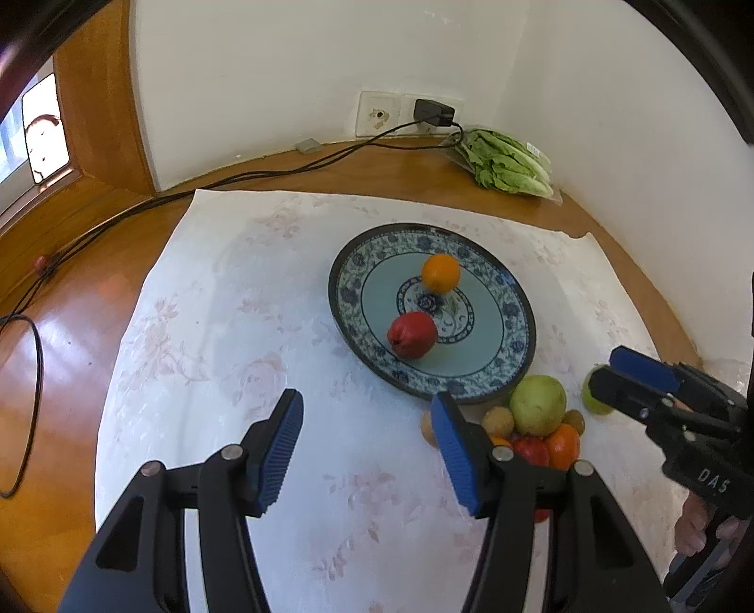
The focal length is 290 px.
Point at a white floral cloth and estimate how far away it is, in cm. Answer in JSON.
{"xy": [367, 528], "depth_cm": 13.7}
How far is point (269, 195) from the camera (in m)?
0.299
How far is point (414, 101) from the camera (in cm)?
40.9
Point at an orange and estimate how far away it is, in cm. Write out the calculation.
Pixel: (441, 271)
Endpoints: (441, 253), (441, 294)
Size in the image = 294 - 253 = 41 px
True size ~ 3.2 cm
Depth = focal length * true size / size in the image = 290 * 3.2 / 41 = 22.6 cm
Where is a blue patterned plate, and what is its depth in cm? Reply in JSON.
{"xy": [483, 352], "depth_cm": 21.1}
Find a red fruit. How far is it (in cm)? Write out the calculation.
Pixel: (412, 335)
Endpoints: (391, 346), (434, 324)
Size in the image = sqrt((434 - 391)**2 + (346 - 324)**2) = 48 px
True size ~ 3.2 cm
Depth = focal length * true size / size in the image = 290 * 3.2 / 48 = 19.3 cm
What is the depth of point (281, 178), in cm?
32.7
